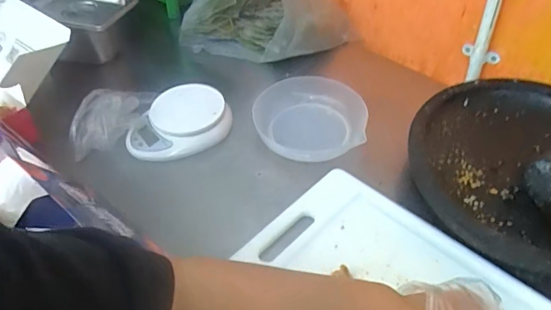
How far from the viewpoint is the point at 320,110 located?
694 mm

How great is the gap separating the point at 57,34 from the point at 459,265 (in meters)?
0.607

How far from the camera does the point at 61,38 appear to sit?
64.8cm

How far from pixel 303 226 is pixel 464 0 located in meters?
0.447

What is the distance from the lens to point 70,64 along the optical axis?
79.7 centimetres

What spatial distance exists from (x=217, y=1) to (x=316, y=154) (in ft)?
1.314

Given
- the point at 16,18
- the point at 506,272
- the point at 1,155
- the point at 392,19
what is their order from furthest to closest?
the point at 392,19 > the point at 16,18 > the point at 1,155 > the point at 506,272

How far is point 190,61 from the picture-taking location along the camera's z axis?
0.831m

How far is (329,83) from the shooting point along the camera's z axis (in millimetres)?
693

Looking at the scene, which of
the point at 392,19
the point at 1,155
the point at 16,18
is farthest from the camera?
the point at 392,19

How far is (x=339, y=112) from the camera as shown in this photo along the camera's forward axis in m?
0.686

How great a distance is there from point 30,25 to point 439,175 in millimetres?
618

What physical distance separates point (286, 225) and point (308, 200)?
0.142 feet

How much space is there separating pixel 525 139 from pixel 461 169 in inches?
4.59

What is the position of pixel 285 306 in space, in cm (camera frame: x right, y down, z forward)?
(0.8, 11.3, 34.6)

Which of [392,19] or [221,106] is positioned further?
[392,19]

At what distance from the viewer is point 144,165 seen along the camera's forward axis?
0.640 m

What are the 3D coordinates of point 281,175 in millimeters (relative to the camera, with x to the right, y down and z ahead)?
(9, 27, 606)

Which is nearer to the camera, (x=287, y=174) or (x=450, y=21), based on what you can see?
(x=287, y=174)

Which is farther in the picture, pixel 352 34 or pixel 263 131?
pixel 352 34

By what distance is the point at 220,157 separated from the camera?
0.645 meters

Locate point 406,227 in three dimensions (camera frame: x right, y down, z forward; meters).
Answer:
(0.153, 0.083, 0.532)

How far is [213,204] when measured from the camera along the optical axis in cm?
58.8
